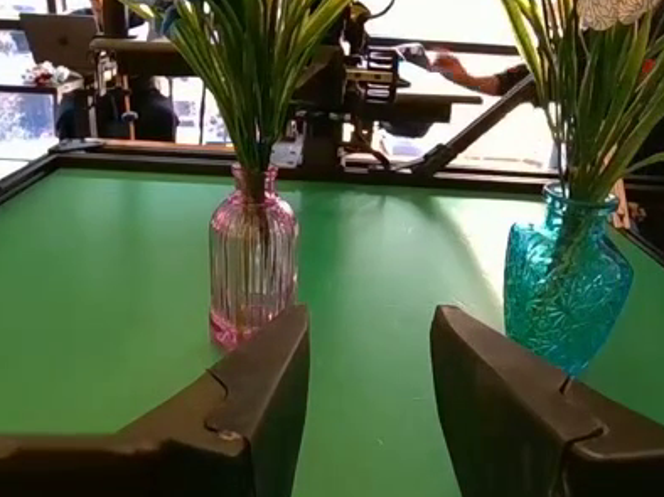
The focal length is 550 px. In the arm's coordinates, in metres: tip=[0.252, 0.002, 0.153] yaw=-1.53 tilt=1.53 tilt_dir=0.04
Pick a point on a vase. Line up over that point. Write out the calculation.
Vase: pixel (567, 268)
Going straight down, the gripper lands: below the image
Offset right in the image ≈ 0.147 m
Offset up in the image ≈ 0.214 m
Image right, in the arm's axes = (cos(yaw), sin(yaw)) = (cos(-1.53), sin(-1.53)) = (0.041, -0.999)
Image up, in the arm's axes = (-sin(yaw), cos(yaw)) = (0.999, 0.041)
Move = offset right · image right + offset up · image up = 0.147 · (0.041, -0.999) + 0.214 · (0.999, 0.041) = (0.220, -0.138) m
New position = tip + move = (0.252, 0.002) + (0.220, -0.138) = (0.472, -0.136) m
Distance to move = √(0.220² + (-0.138)²) = 0.260 m
Lined up already (within 0.02 m)? 0.260 ≥ 0.02, so no
